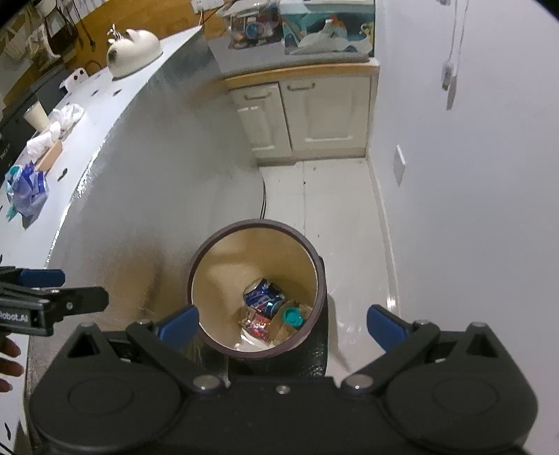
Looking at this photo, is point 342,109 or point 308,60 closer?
point 308,60

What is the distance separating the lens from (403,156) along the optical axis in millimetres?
663

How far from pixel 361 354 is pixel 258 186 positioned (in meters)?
0.76

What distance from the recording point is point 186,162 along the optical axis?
54.3 centimetres

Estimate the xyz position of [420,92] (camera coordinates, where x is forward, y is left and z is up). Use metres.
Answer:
(0.456, -0.304, 0.337)

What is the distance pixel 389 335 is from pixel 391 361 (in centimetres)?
4.3

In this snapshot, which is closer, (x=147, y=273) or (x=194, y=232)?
(x=147, y=273)

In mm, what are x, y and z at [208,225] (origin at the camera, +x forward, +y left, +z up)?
(631, 193, 43)

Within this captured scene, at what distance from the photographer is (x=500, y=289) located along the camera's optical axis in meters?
0.26

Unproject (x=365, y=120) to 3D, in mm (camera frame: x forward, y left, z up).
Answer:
(968, -336, 508)

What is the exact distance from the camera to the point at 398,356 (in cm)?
6.5

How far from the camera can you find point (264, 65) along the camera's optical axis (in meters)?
0.76

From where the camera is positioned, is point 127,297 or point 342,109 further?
point 342,109

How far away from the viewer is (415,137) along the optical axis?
21.58 inches

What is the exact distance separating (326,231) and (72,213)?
35.02 inches

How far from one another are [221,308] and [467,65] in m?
0.66

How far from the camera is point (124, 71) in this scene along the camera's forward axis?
0.46 metres

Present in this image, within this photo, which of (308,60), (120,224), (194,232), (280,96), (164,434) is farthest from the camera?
(280,96)

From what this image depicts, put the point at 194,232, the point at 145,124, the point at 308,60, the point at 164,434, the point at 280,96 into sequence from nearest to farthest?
the point at 164,434 < the point at 145,124 < the point at 194,232 < the point at 308,60 < the point at 280,96

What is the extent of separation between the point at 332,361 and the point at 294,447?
0.85 m

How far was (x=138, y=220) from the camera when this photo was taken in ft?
1.27

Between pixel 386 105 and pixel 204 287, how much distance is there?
779 mm

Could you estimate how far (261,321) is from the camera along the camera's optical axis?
0.61m
